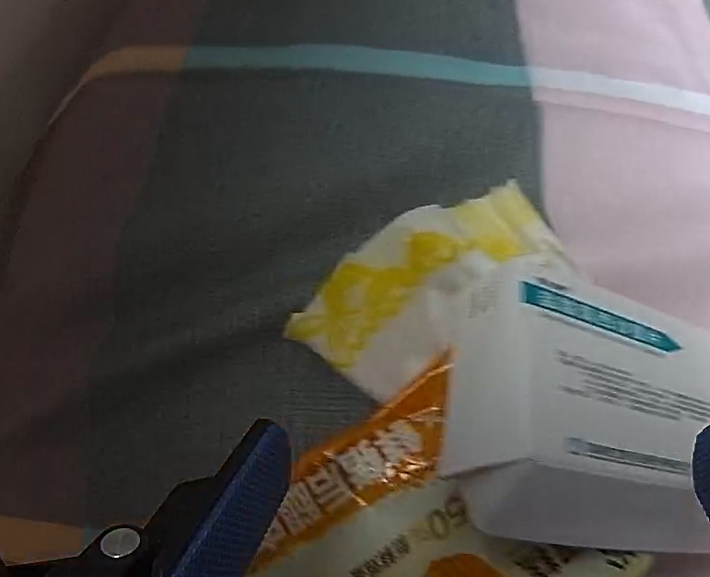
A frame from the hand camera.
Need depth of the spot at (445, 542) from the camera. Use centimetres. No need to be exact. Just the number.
14
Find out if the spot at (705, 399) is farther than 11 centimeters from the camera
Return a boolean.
true
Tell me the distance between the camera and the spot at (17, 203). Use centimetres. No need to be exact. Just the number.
20
